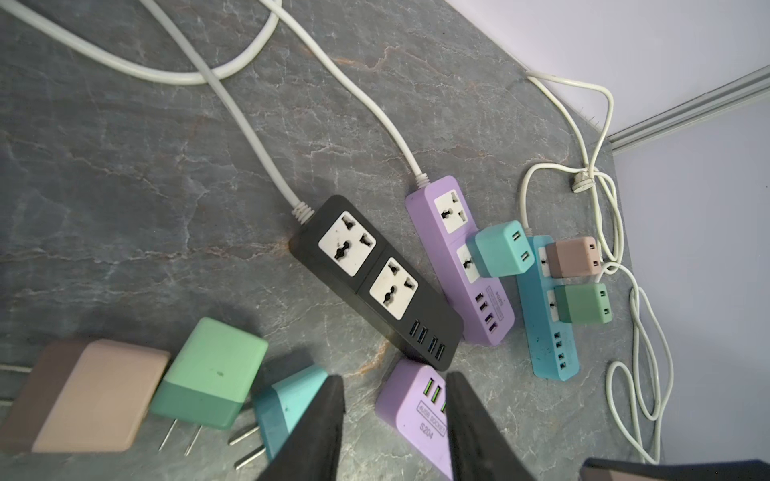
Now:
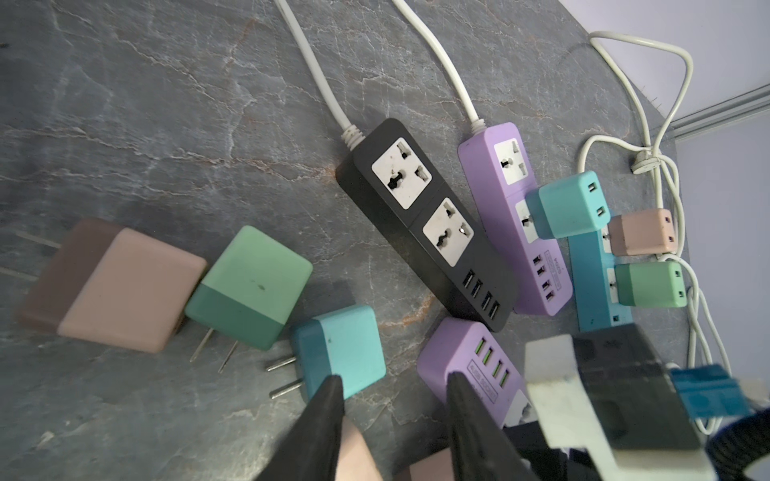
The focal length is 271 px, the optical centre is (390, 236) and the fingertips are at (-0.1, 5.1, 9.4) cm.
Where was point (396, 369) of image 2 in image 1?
[356, 416]
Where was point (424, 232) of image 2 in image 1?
[371, 293]
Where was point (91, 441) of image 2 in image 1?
out of view
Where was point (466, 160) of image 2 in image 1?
[412, 211]
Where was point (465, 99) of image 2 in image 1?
[408, 156]
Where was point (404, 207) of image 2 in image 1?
[350, 274]
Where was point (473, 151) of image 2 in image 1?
[417, 205]
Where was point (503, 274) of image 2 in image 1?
[446, 318]
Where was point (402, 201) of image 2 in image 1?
[348, 269]
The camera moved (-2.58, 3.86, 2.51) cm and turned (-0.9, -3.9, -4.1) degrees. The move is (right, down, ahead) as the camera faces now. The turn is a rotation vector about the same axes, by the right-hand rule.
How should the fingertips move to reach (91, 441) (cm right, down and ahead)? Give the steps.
Match in image 1: out of view, so can't triangulate
Estimated depth ≈ 11.5 cm
Right of the camera ≈ -12.7 cm
Down from the camera ≈ 8.2 cm
Offset = (right, down, depth) - fingertips = (-12.7, 8.2, 11.5) - (-0.1, 5.1, 9.4) = (-12.6, 3.1, 2.1) cm
Between the fingers? no
